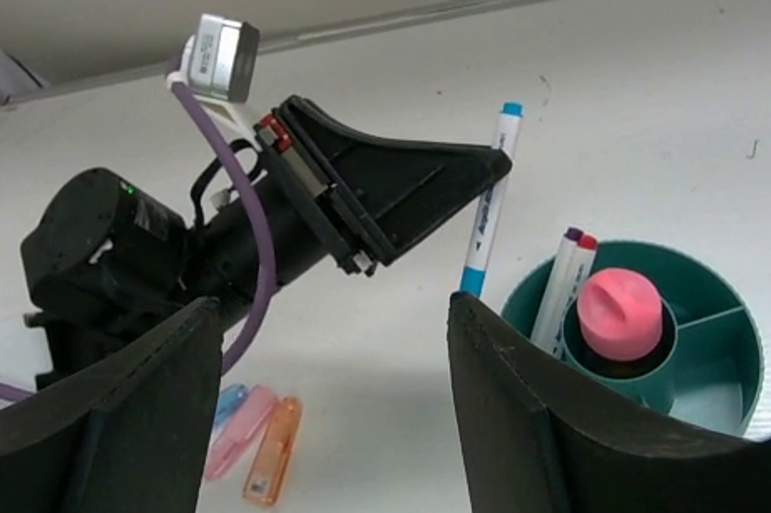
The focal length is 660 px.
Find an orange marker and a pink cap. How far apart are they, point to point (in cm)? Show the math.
Orange marker: pixel (266, 475), depth ~ 50.9 cm
Pink cap: pixel (619, 308), depth ~ 33.4 cm
Offset across the image ~ 25.4 cm
Depth offset = 50.9 - 33.4 = 17.5 cm
Total distance = sqrt(offset across the image**2 + depth offset**2) = sqrt(25.4**2 + 17.5**2) = 30.8 cm
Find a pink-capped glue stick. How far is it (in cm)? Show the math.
Location: (233, 441)
Edges: (206, 478), (271, 389)
Apparent size = sqrt((271 - 206)**2 + (478 - 389)**2) = 110 px
Physical size ~ 8.7 cm
Depth = focal length * physical size / apparent size = 660 * 8.7 / 110 = 52.2 cm
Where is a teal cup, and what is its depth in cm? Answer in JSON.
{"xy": [701, 376], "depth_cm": 42.4}
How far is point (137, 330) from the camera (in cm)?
34.0
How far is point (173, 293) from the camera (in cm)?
33.8
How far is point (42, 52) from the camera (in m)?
1.021
